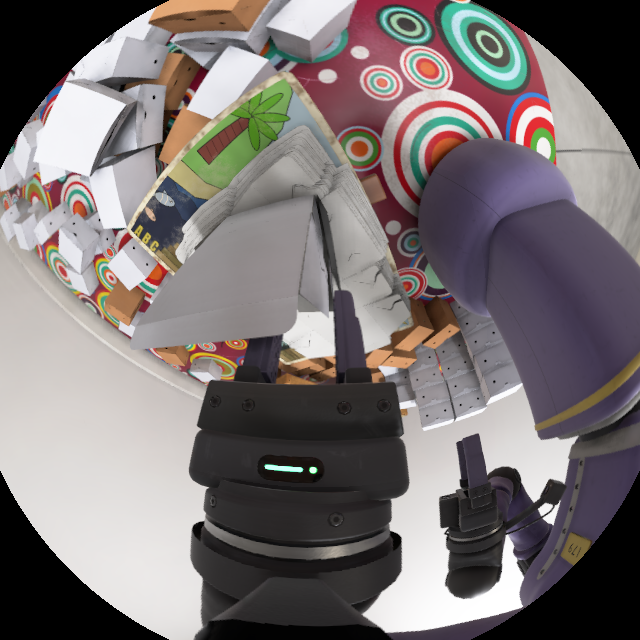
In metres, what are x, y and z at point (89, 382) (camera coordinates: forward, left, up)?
(0.559, 1.115, -0.302)

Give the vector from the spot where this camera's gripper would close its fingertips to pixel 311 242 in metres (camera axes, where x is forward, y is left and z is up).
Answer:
(0.013, 0.000, 0.043)

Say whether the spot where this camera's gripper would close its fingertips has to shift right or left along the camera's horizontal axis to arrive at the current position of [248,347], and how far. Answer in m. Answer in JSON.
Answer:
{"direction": "left", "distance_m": 0.027}

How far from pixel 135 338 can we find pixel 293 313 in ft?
0.341

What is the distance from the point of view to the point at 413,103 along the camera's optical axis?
0.228 m

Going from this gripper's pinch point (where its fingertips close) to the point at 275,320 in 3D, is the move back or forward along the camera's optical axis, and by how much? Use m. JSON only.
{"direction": "back", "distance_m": 0.048}

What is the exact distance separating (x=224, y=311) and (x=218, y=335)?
12 mm

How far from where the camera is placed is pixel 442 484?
823mm

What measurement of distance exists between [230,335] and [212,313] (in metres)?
0.018

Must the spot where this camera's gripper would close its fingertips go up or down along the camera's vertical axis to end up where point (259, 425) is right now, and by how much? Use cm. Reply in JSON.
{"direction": "down", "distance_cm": 4.5}

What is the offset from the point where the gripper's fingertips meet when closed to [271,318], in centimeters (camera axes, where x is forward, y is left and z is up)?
(-4.7, 1.3, -1.1)

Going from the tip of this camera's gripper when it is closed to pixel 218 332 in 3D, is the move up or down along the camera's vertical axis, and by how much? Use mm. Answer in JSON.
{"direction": "down", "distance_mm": 17}

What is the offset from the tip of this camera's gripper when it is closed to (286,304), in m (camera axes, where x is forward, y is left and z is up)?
(-0.045, 0.007, -0.005)

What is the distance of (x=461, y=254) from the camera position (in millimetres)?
300

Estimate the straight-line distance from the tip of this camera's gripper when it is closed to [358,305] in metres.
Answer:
0.247

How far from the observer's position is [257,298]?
90 millimetres

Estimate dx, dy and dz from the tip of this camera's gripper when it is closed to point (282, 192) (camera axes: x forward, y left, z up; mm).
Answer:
(86, 38, 138)

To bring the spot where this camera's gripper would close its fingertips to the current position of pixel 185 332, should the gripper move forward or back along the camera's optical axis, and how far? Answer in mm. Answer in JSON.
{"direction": "back", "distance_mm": 41}

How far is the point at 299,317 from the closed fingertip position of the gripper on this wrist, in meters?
0.260

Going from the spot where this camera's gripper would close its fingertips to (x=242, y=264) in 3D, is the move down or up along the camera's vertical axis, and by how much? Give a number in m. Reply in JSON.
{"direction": "up", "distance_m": 0.022}
